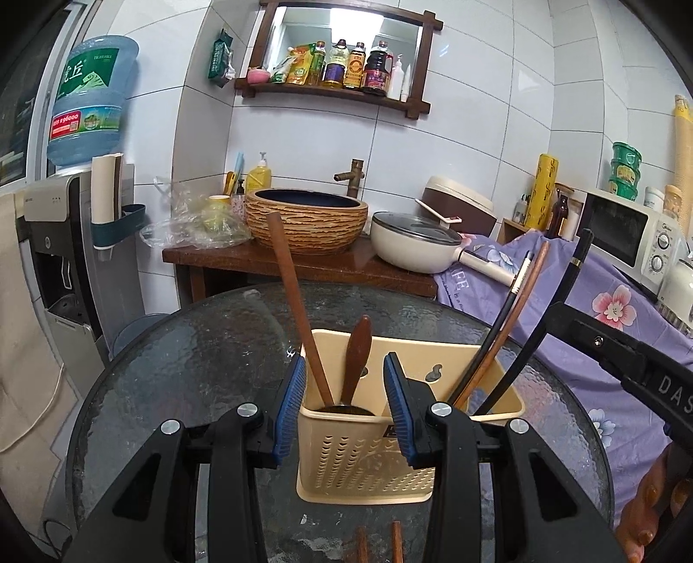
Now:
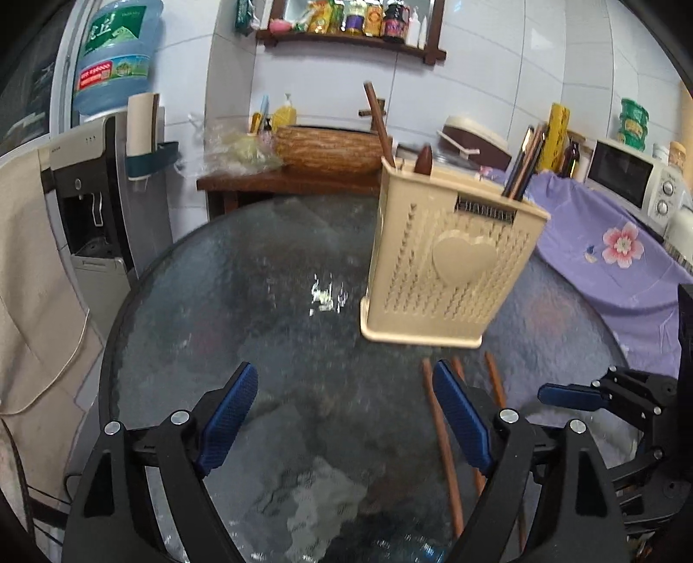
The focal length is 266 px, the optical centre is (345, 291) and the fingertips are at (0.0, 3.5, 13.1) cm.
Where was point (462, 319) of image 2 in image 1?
[405, 489]
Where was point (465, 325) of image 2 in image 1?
[409, 491]
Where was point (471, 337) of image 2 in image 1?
[418, 495]
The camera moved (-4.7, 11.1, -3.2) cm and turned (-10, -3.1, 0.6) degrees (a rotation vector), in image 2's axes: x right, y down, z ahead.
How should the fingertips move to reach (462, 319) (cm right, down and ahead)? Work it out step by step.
In image 1: (405, 489)
Lens distortion: too large to triangulate
Estimated depth ≈ 23.4 cm
Right of the camera ≈ 11.1 cm
Down from the camera ≈ 2.7 cm
From the fingertips = (right, down, depth) - fingertips = (11.1, 2.7, 23.4) - (0.0, 3.5, 13.1) = (11.1, -0.8, 10.3) cm
Between the fingers? no
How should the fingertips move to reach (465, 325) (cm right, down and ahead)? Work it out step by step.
In image 1: (409, 491)
Lens distortion: too large to triangulate
Estimated depth ≈ 24.0 cm
Right of the camera ≈ 11.7 cm
Down from the camera ≈ 3.3 cm
From the fingertips = (right, down, depth) - fingertips = (11.7, 3.3, 24.0) - (0.0, 3.5, 13.1) = (11.7, -0.2, 10.9) cm
Between the fingers? no
